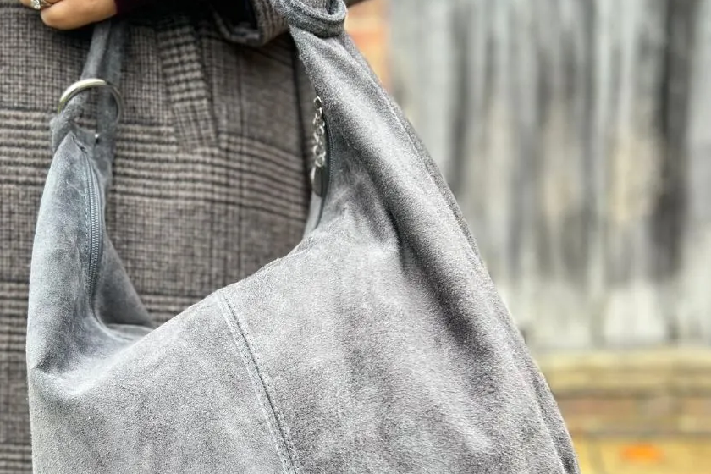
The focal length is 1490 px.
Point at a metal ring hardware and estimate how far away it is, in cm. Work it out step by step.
Pixel: (91, 85)
Endpoints: (63, 91), (121, 95)
Size in the image = √((121 - 63)² + (95 - 91)²) = 58 px
Actual size ≈ 4.4 cm
Depth = focal length × actual size / size in the image = 1490 × 4.4 / 58 = 113.0 cm
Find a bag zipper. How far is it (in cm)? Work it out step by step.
Pixel: (93, 227)
Endpoints: (86, 153), (93, 310)
Size in the image = √((93 - 86)² + (310 - 153)²) = 157 px
Actual size ≈ 11.7 cm
Depth = focal length × actual size / size in the image = 1490 × 11.7 / 157 = 111.0 cm
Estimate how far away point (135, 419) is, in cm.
101.7
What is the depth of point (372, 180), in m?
1.058
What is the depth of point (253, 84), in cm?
121.3
